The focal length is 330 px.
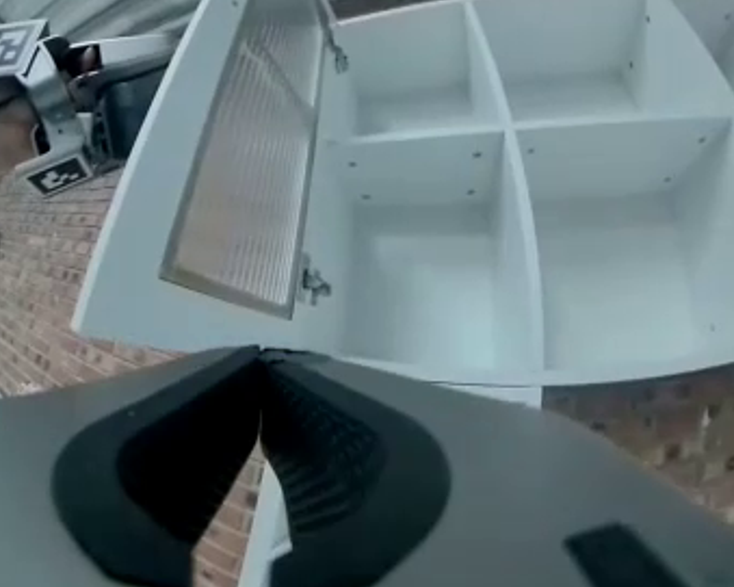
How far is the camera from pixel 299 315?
16.79 inches

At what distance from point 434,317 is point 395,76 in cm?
54.9

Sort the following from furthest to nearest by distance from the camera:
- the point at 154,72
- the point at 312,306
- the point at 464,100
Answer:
1. the point at 464,100
2. the point at 312,306
3. the point at 154,72

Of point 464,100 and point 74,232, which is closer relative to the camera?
point 464,100

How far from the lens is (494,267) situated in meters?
0.619

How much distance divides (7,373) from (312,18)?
175.4cm

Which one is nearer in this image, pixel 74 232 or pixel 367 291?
pixel 367 291

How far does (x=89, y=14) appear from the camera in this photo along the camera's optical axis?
75.2 centimetres

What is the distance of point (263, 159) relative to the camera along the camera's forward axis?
0.307 metres

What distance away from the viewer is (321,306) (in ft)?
1.663

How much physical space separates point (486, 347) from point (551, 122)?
0.378 metres

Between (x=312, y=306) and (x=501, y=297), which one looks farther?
(x=501, y=297)

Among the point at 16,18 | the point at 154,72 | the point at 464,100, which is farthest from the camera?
the point at 16,18

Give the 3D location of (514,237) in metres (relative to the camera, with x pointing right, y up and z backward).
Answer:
(0.205, 0.068, -0.459)

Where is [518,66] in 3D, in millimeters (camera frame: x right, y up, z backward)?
(390, 485, -650)

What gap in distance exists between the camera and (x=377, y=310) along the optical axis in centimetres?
65.8

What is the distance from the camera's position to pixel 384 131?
2.389 ft

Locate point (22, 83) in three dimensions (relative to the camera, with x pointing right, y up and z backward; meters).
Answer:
(-0.248, 0.140, -0.116)

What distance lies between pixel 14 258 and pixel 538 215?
2117mm

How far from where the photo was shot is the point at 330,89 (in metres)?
0.508

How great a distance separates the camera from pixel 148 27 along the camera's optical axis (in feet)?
3.041

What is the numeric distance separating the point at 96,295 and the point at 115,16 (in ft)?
6.183

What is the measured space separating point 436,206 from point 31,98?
0.670 metres
